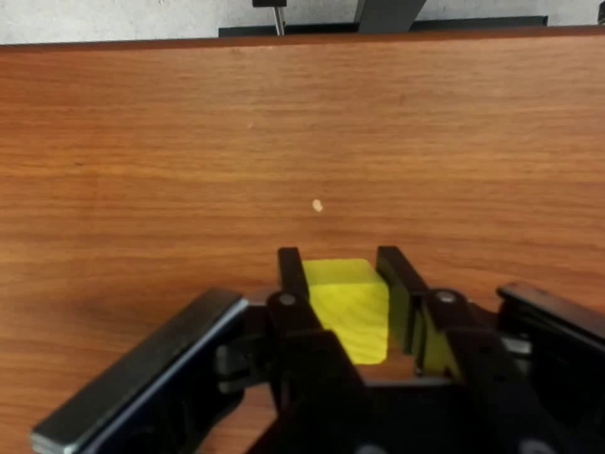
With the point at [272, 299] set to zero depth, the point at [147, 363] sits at -3.0cm.
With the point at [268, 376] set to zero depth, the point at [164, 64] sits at 9.5cm.
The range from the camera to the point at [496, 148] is 21.2cm.
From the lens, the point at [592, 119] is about 20.9cm away.
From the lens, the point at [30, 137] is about 22.3cm away.
